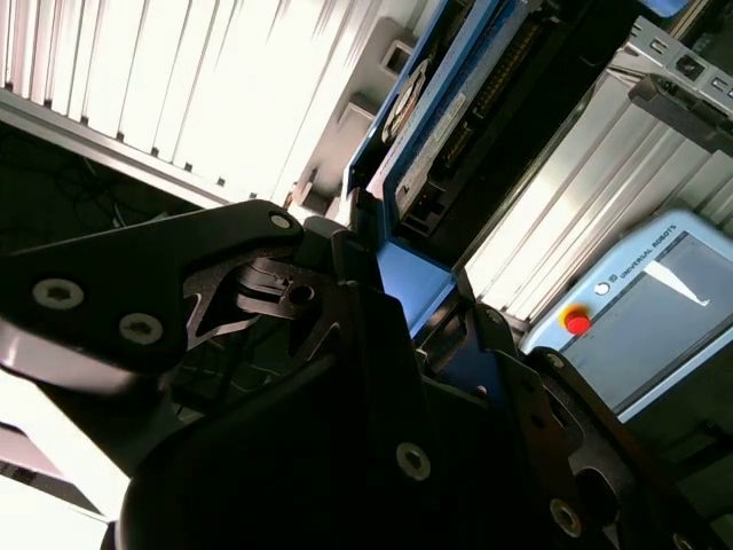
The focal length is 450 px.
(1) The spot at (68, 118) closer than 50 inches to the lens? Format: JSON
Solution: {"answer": true}
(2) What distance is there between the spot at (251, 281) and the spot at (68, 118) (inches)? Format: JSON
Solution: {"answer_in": 20.5}
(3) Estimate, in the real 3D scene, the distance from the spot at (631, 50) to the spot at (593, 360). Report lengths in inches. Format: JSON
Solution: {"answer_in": 17.0}
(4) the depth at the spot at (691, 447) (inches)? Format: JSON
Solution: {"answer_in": 77.6}
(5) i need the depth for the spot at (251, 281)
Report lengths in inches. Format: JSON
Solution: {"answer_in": 4.1}
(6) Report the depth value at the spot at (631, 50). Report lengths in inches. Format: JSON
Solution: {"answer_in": 12.0}
